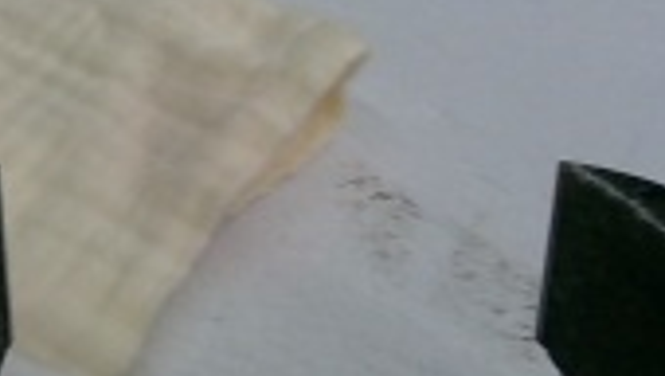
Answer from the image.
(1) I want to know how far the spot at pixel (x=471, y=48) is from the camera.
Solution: About 22.5 cm
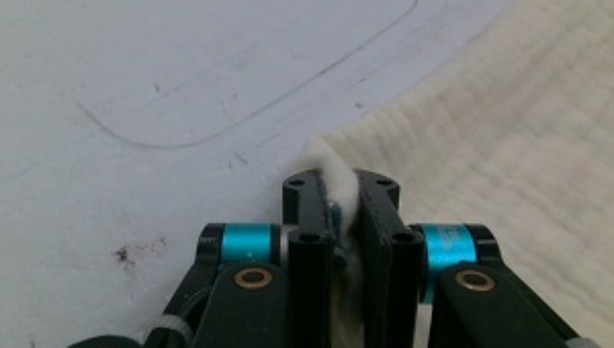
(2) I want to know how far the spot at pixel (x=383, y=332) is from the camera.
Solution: About 7.9 cm
